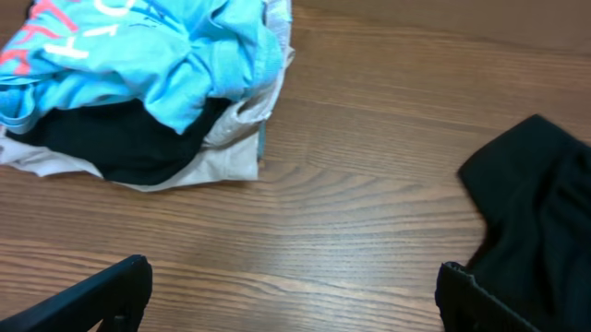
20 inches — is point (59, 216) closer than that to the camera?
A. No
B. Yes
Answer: B.
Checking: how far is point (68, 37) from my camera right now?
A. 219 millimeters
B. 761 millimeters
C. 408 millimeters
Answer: A.
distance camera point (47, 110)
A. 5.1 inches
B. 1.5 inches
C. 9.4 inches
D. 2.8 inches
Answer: C.
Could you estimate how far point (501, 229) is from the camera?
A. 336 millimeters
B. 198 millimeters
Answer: A.
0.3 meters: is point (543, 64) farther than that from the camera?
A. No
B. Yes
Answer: B.
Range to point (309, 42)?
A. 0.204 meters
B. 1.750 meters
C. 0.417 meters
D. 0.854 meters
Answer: C.
